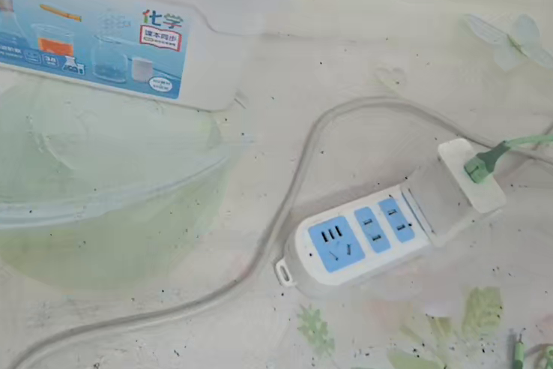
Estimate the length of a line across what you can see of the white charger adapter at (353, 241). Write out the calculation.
True size ≈ 15.3 cm
Endpoints: (280, 281), (470, 179)
Apparent size = √((470 − 280)² + (281 − 179)²) = 216 px
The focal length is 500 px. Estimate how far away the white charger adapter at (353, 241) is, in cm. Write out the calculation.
Depth = focal length × true size / apparent size = 500 × 15.3 / 216 = 35.4 cm
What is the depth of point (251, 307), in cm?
36.0
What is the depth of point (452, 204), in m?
0.36
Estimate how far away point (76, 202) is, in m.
0.37
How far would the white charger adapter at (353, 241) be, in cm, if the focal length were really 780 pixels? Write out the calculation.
Depth = focal length × true size / apparent size = 780 × 15.3 / 216 = 55.2 cm
